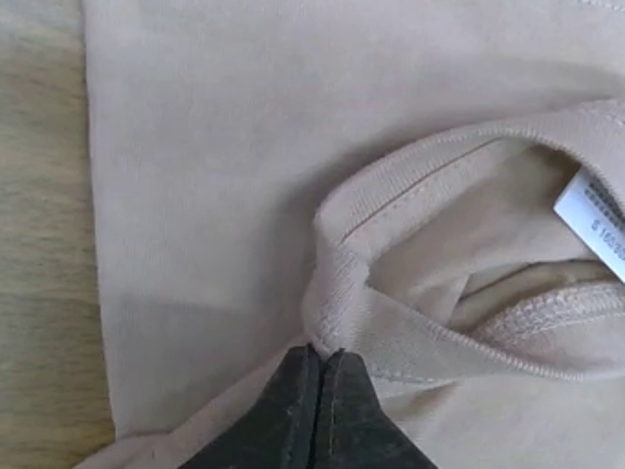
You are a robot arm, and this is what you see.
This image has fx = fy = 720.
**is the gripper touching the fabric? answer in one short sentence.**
yes, its dark tips are right at the fabric's folded edge.

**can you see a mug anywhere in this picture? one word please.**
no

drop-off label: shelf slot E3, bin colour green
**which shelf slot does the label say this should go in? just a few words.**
shelf slot E3

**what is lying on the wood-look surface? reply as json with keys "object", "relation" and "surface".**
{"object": "pinkish-beige garment", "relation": "on", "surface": "wood-look surface"}

**Estimate the distance from the camera to the tan t-shirt at x=314, y=55. In centimeters, please.**
About 15.2 cm

